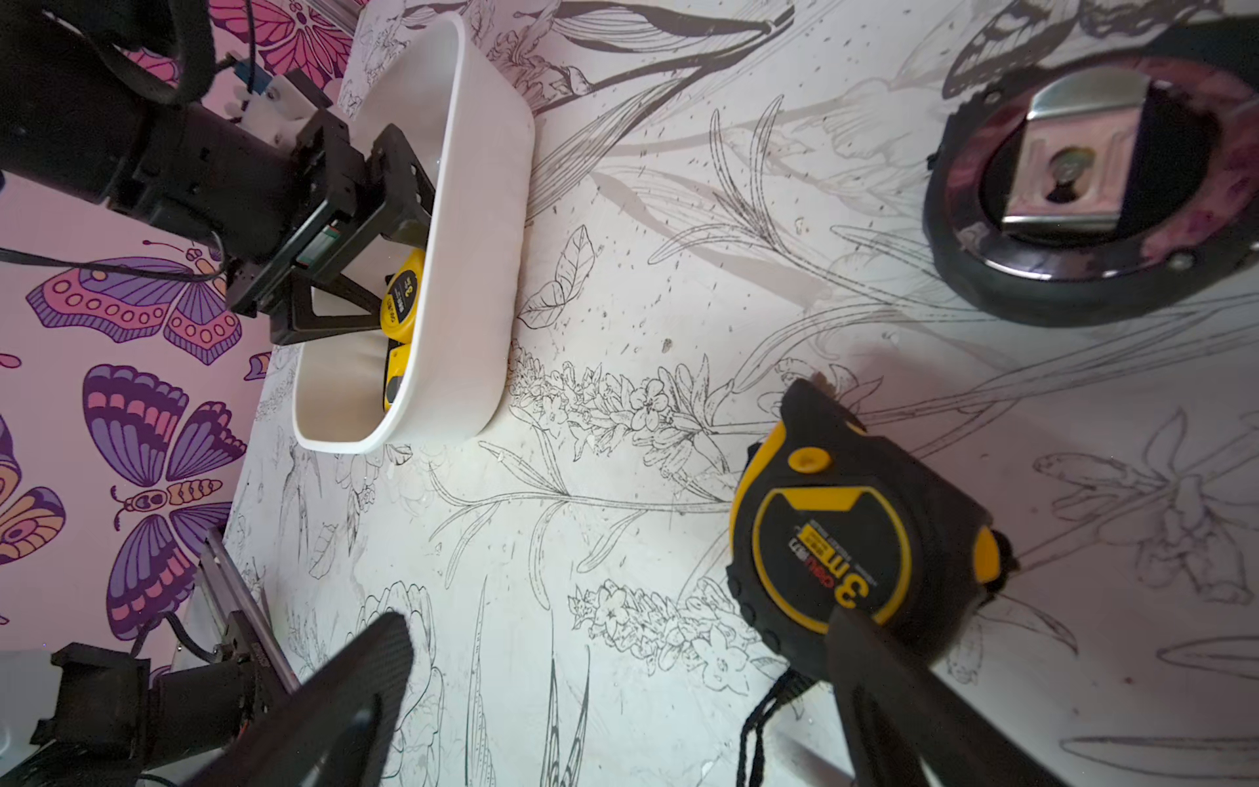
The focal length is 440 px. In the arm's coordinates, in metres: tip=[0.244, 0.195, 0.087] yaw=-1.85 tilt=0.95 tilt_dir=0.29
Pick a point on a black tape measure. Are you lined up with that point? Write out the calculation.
Black tape measure: at (854, 531)
Spot straight below the gripper: (758, 596)
Offset right in the picture ≈ 0.040 m
Offset up in the picture ≈ 0.021 m
Picture right, in the arm's axes = (cos(yaw), sin(yaw)) = (cos(-1.85), sin(-1.85)) = (-0.276, -0.961)
Picture up, in the arm's axes = (-sin(yaw), cos(yaw)) = (0.961, -0.276)
Move = offset right × picture right + offset up × picture up = 0.040 × (-0.276, -0.961) + 0.021 × (0.961, -0.276) = (0.009, -0.044) m
New position = tip + move = (0.244, 0.195) + (0.009, -0.044) = (0.253, 0.151) m
Distance to move = √(0.009² + (-0.044)²) = 0.045 m
Lined up (within 0.02 m)? 0.045 ≥ 0.02, so no
